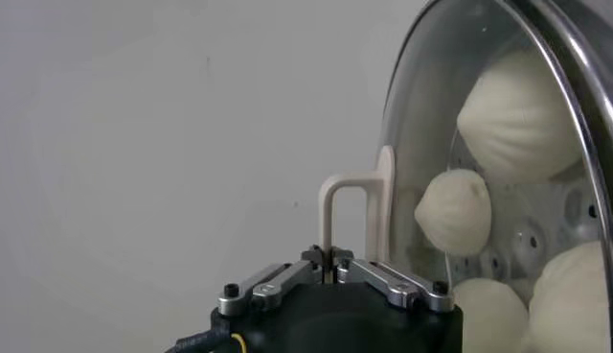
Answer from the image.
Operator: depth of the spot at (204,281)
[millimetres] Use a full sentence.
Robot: From the lens, the spot at (204,281) is about 544mm away.
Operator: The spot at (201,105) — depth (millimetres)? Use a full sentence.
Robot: Seen from the camera, the spot at (201,105) lies at a depth of 483mm.
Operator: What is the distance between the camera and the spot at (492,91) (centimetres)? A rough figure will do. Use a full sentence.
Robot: From where the picture was taken, the spot at (492,91) is about 22cm away.
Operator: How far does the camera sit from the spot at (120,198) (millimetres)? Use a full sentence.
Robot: Seen from the camera, the spot at (120,198) lies at a depth of 525mm.
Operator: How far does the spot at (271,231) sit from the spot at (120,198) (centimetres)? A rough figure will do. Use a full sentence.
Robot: The distance from the spot at (120,198) to the spot at (271,231) is 26cm.
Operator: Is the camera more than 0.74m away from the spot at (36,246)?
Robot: no
